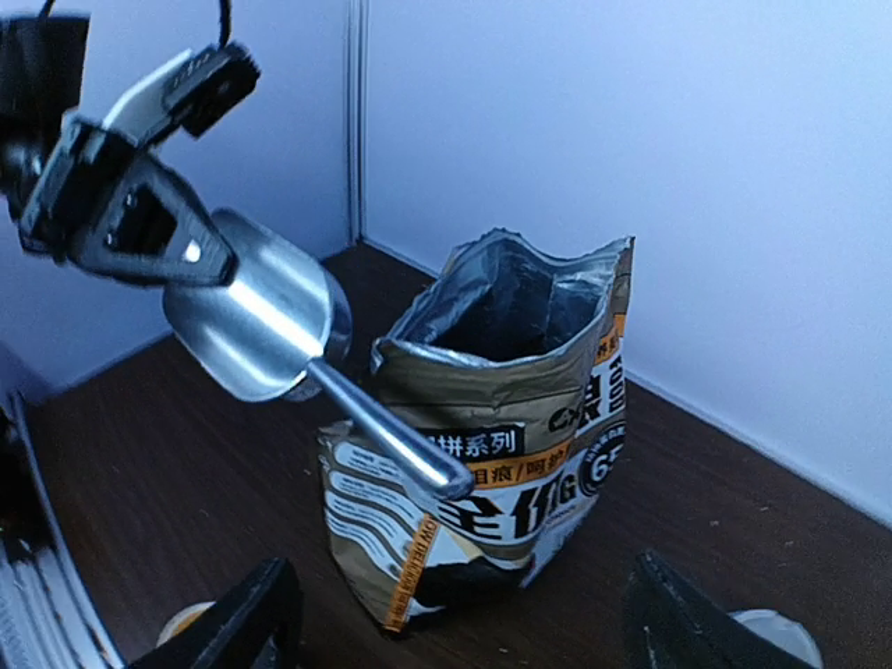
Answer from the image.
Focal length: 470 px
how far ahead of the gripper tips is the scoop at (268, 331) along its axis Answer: 9.2 cm
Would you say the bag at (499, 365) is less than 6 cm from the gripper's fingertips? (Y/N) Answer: N
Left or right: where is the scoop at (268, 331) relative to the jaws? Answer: left
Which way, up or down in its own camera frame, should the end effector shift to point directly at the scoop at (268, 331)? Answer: up
